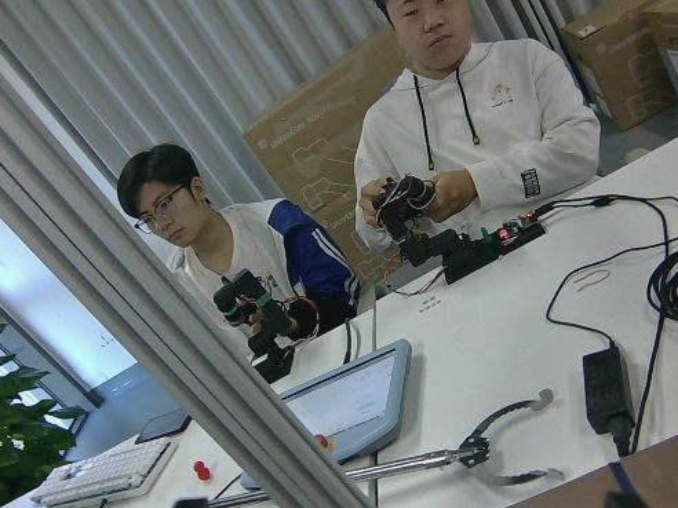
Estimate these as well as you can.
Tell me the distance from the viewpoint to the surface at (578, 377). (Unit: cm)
79.5 centimeters.
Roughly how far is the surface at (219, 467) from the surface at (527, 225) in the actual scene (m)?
0.698 meters.
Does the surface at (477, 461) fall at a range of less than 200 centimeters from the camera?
Yes.
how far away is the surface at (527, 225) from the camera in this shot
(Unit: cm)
115.4 centimeters.
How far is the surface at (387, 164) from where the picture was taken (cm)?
153.7 centimeters.
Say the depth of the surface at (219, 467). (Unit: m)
1.122 meters.
